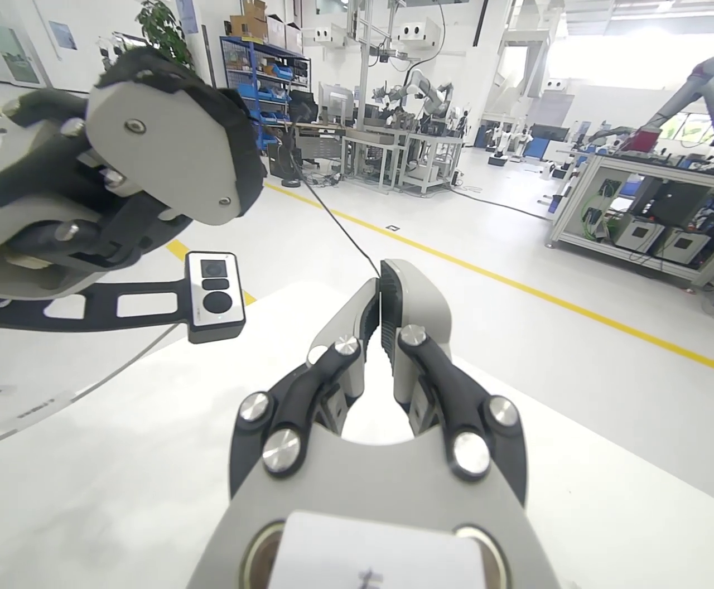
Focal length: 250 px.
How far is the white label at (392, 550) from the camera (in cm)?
4.5
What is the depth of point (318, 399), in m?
0.07
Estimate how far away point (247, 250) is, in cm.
187.9
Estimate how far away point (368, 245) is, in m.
2.21
